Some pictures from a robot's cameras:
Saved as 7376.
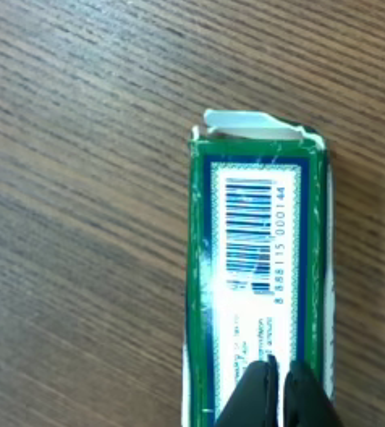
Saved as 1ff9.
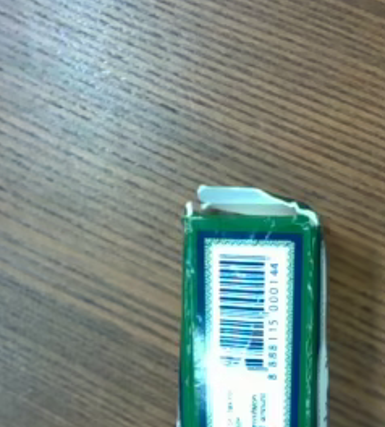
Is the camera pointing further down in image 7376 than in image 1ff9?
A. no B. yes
B. yes
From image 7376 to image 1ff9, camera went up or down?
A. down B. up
B. up
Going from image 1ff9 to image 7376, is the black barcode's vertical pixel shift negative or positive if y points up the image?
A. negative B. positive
B. positive
